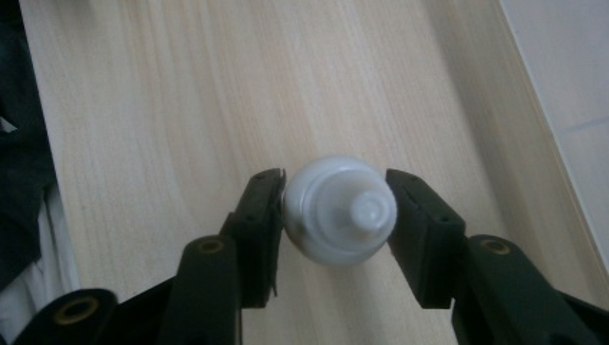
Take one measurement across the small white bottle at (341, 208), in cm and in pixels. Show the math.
Physical size: about 2.9 cm
Opposite edges: (298, 245), (380, 175)
Size in pixels = sqrt((380 - 298)^2 + (245 - 175)^2) = 108 px
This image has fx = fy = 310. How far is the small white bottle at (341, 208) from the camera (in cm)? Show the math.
Depth = focal length * physical size / size in pixels = 310 * 2.9 / 108 = 8.3 cm
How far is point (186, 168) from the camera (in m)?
0.133
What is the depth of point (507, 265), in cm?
6.2
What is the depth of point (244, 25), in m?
0.140
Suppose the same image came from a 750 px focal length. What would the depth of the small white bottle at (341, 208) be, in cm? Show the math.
Depth = focal length * physical size / size in pixels = 750 * 2.9 / 108 = 20.1 cm
